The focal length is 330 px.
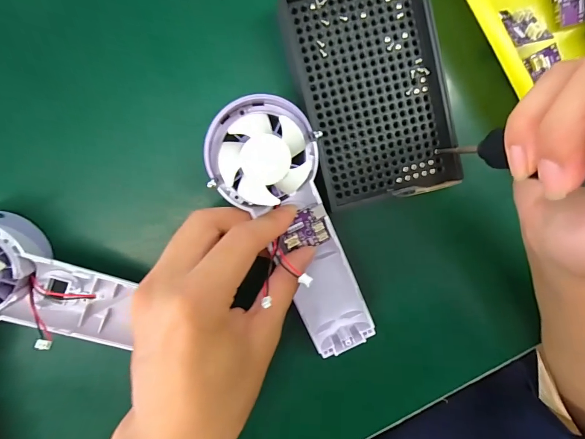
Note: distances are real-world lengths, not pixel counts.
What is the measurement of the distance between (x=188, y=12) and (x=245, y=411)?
1.437 ft

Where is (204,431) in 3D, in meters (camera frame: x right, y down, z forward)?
(-0.042, 0.101, 0.160)

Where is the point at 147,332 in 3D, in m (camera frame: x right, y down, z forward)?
(-0.064, 0.049, 0.147)

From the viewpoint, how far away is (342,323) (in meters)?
0.24

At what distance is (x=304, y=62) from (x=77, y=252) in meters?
0.20

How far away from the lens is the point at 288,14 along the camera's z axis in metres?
0.20

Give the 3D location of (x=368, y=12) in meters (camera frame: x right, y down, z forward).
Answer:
(0.048, -0.130, 0.210)

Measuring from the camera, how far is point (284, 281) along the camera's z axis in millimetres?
193

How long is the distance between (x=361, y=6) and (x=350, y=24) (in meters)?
0.01

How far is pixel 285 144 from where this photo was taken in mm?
177

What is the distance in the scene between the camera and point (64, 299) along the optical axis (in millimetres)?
206

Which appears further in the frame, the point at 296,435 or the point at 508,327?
the point at 296,435

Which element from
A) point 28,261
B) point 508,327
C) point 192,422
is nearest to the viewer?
point 192,422

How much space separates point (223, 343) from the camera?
0.15 meters

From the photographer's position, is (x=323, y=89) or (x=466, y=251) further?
(x=466, y=251)

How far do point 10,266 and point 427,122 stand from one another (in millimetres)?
265

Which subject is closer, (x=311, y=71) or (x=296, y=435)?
(x=311, y=71)

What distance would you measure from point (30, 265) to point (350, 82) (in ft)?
0.73

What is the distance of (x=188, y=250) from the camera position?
17.0 cm

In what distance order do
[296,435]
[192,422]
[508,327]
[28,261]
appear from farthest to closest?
[296,435]
[508,327]
[28,261]
[192,422]

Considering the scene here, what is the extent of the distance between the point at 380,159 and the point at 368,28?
8.2cm

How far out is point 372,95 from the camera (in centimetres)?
21.5

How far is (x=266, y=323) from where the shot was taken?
0.18 m
